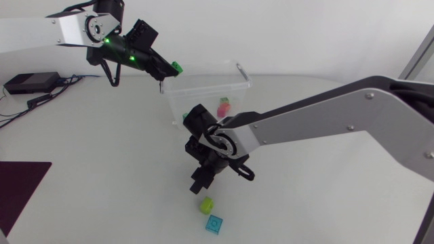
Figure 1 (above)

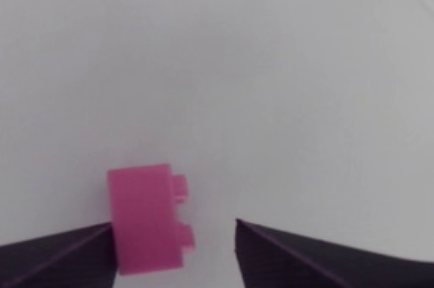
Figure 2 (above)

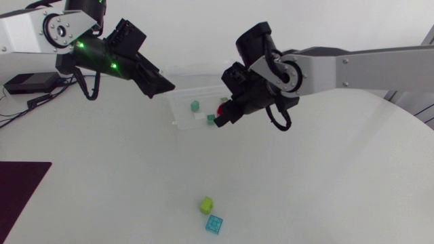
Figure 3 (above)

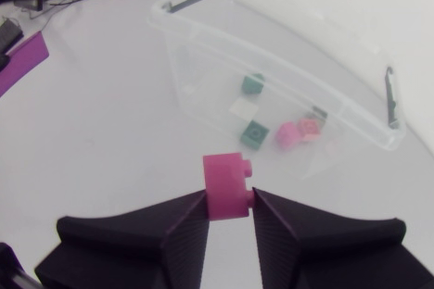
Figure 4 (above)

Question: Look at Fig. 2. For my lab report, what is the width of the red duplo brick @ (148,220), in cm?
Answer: 2.2 cm

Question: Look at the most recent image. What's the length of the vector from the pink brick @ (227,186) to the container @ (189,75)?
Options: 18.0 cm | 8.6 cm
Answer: 18.0 cm

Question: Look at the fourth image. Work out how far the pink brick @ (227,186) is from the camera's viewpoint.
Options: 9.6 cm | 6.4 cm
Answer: 9.6 cm

